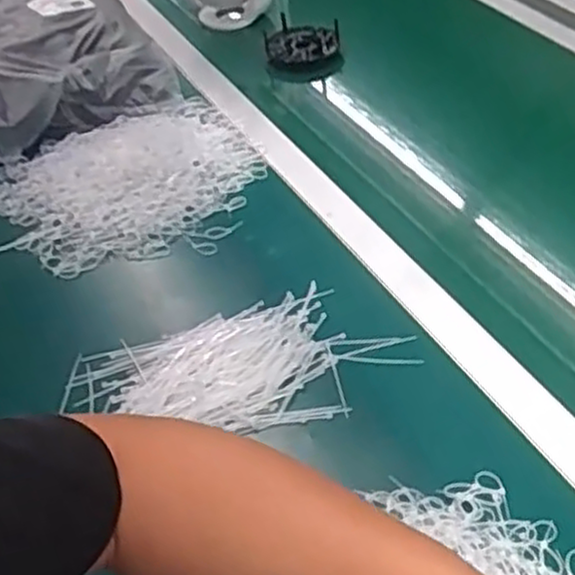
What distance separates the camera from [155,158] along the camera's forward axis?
2.885 feet

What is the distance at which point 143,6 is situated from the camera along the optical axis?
1.119 meters

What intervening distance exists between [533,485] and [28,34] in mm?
801

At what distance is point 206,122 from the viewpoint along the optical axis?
0.943 meters

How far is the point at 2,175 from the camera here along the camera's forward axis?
896 millimetres

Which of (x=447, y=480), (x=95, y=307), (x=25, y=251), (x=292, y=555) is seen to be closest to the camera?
(x=292, y=555)

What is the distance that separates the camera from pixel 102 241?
796 millimetres

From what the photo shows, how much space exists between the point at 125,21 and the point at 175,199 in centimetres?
37.3

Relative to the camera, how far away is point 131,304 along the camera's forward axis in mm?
728

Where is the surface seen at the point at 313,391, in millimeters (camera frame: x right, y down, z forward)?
(22, 85, 617)

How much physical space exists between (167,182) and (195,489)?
1.740 feet

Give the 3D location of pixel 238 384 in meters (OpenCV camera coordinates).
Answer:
(-0.038, 0.079, 0.622)

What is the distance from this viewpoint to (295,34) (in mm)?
1102

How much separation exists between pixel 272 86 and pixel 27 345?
55.1 cm

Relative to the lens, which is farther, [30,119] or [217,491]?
[30,119]

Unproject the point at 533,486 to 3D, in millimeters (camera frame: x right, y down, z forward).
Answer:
(175, 141, 520)

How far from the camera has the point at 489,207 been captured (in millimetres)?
1127

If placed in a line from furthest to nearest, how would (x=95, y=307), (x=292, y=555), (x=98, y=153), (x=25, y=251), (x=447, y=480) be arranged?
(x=98, y=153), (x=25, y=251), (x=95, y=307), (x=447, y=480), (x=292, y=555)

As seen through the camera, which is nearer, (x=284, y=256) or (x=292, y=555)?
(x=292, y=555)

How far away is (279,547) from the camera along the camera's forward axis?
1.168 ft

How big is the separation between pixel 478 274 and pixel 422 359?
4.64 inches

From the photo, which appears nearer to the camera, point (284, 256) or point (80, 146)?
point (284, 256)

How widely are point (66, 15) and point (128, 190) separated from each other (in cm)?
31.8
